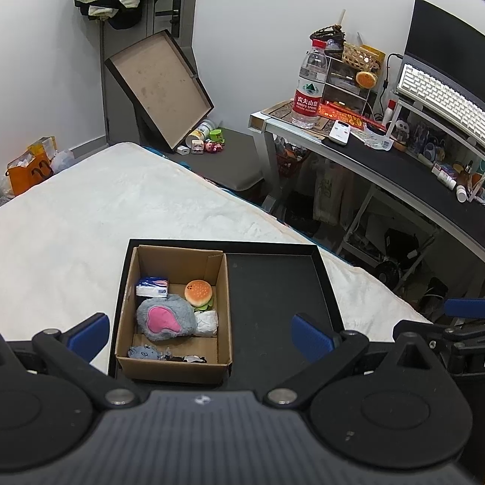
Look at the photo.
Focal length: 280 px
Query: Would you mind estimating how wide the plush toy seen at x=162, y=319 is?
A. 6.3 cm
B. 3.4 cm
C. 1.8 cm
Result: A. 6.3 cm
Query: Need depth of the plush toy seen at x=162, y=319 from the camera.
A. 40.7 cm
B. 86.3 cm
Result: A. 40.7 cm
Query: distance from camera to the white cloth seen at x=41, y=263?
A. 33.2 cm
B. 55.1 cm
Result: B. 55.1 cm
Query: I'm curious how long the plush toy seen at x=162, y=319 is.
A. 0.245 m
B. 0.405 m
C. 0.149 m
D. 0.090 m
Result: D. 0.090 m
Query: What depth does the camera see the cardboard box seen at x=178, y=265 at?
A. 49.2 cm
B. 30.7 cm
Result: A. 49.2 cm
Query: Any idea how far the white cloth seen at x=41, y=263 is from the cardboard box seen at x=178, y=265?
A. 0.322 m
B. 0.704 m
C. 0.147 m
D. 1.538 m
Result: A. 0.322 m
